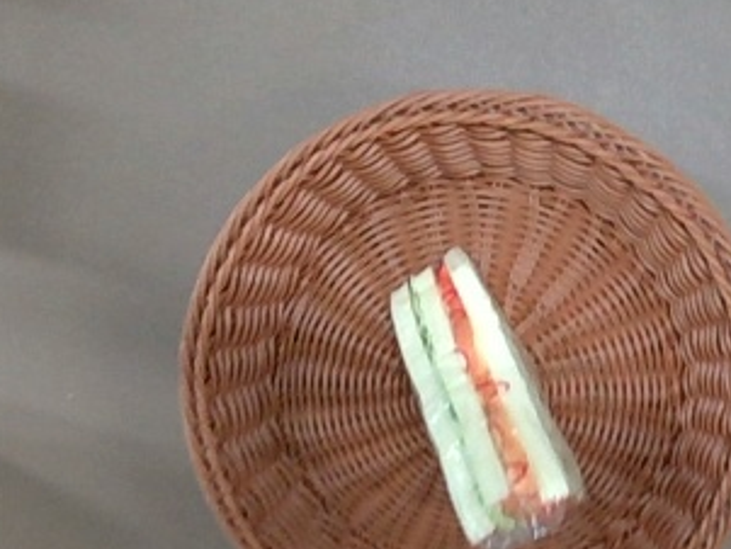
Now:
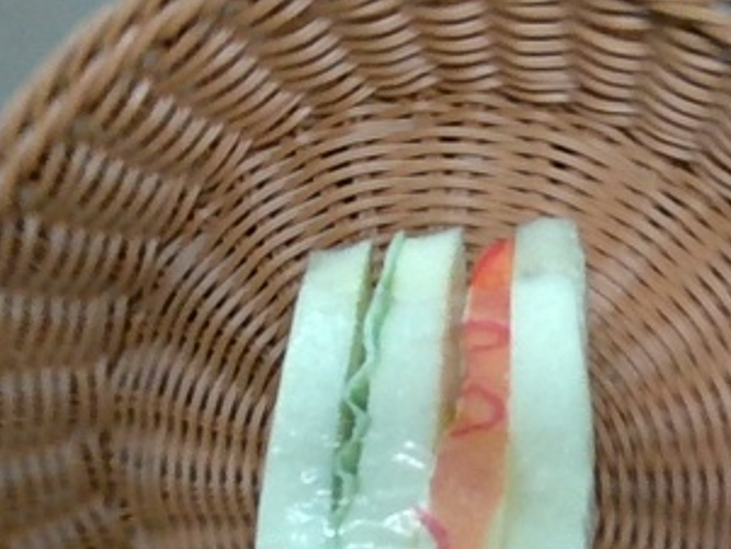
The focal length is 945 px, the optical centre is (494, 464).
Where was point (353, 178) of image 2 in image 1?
[378, 242]
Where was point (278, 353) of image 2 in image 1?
[363, 345]
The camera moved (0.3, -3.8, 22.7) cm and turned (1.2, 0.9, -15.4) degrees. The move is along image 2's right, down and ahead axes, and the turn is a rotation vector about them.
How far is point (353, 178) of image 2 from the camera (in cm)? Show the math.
Match in image 1: (378, 242)
Lens distortion: small
Without the rotation = (378, 242) rotated by (-1.2, -0.9, 15.4) degrees = (424, 238)
Parallax in x = 424 - 353 = 71 px
Pixels from centre = 424 - 494 = -70 px
Depth = (focal length * move right - pixels from centre * move ahead) / parallax = (945 * 0.3 - (-70) * 22.7) / 71 = (283.5 - (-1589)) / 71 = 1872.5 / 71 = 26.4 cm
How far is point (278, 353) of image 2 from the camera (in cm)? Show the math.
Match in image 1: (363, 345)
Lens distortion: small
Without the rotation = (363, 345) rotated by (-1.2, -0.9, 15.4) degrees = (382, 332)
Parallax in x = 382 - 278 = 104 px
Pixels from centre = 382 - 494 = -112 px
Depth = (focal length * move right - pixels from centre * move ahead) / parallax = (945 * 0.3 - (-112) * 22.7) / 104 = (283.5 - (-2542.4)) / 104 = 2825.9 / 104 = 27.2 cm
